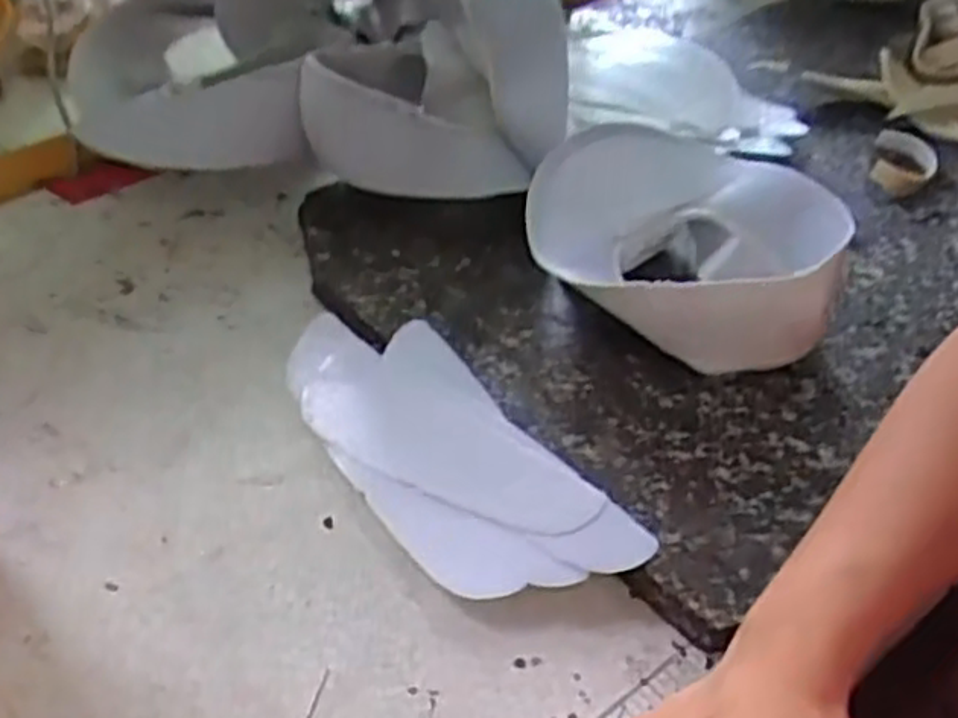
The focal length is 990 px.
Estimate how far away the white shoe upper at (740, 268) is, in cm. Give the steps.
Edge pixels: (526, 202), (839, 294)
Real span ≈ 17.4 cm
Apparent span = √((839 − 526)² + (294 − 202)²) = 326 px
Distance = focal length × real span / apparent span = 990 × 17.4 / 326 = 52.8 cm
